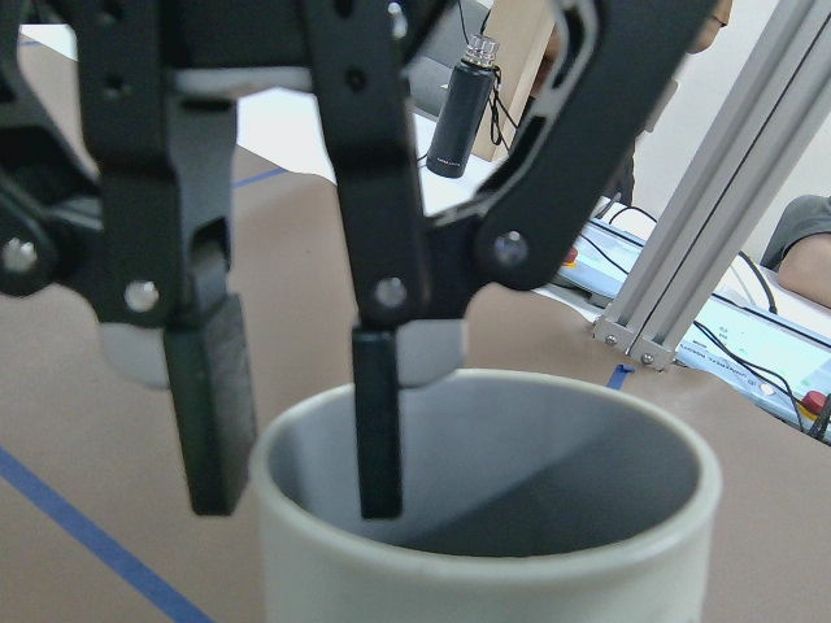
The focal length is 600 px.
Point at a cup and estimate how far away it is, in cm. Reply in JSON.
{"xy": [561, 499], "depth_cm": 14.7}
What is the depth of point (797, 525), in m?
0.407
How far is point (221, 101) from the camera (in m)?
0.107
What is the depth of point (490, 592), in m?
0.083
